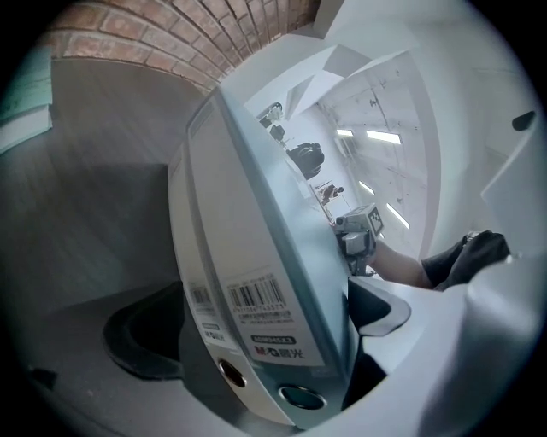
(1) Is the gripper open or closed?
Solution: It is partly open, with its fingers on either side of the binders.
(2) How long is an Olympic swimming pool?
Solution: 50 metres
(3) Give the range difference of point 348,204 relative to point 222,201. (Unit: centimetres)
Solution: Estimated 537 cm.
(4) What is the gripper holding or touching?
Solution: It seems to be holding two file binders, one pale and one blue-grey.
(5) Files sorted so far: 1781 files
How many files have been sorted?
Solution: 1781 files
(6) checking depth order, point 298,123 or the barcode label @ 261,305 nearer the camera?
Solution: The barcode label @ 261,305 is in front.
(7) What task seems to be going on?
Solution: Someone seems to be moving or arranging file binders with a gripper.
